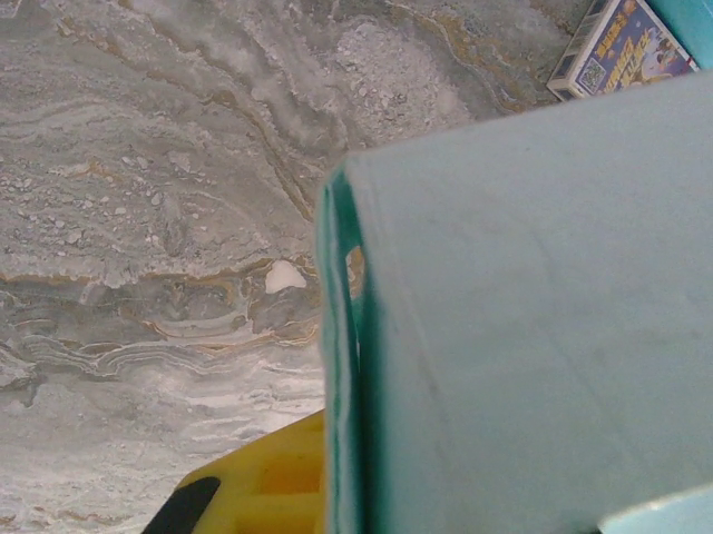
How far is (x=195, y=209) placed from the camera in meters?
0.205

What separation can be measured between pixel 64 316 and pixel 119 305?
2.4cm

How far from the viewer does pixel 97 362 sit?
0.211 meters

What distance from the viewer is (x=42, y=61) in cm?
16.8

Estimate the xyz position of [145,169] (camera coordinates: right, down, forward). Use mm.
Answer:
(-96, -44, 193)

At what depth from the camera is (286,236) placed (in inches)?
8.86

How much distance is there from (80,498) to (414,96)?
0.277 metres

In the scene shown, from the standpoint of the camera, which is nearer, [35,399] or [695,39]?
[35,399]

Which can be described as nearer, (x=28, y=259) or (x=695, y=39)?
(x=28, y=259)

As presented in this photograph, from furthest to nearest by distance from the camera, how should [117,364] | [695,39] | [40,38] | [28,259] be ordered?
[695,39] → [117,364] → [28,259] → [40,38]

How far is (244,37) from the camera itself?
189 millimetres

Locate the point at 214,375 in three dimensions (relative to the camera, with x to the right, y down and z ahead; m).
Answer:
(-0.080, 0.058, 0.235)

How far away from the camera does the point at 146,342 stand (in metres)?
0.217

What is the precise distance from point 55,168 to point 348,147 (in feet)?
0.424

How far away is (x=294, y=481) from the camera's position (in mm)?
71

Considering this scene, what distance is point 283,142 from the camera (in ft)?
0.688

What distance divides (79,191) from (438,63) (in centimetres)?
18.0

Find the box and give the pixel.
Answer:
(524,335)
